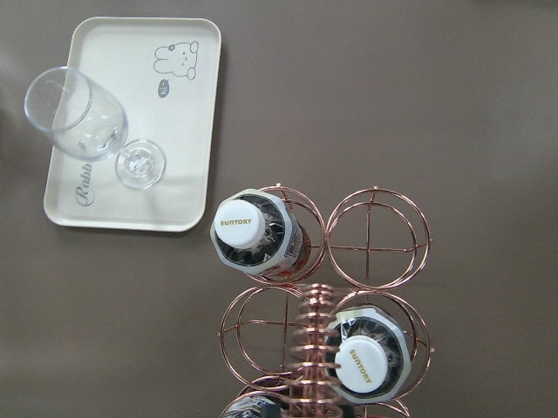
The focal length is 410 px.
Input: From this vantage point, how far off is the point at x=446, y=201?
A) 531 centimeters
B) 53 centimeters
C) 114 centimeters
D) 247 centimeters
Output: B)
Input: Range to the point at x=85, y=212?
A) 102 centimeters
B) 55 centimeters
Output: B)
Input: Let me know the depth of the point at x=481, y=333.
A) 24 centimeters
B) 50 centimeters
C) 105 centimeters
D) 11 centimeters
Output: B)
Input: Compute the depth of the point at x=421, y=315 in camera coordinates.
A) 51 centimeters
B) 84 centimeters
C) 234 centimeters
D) 141 centimeters
Output: A)
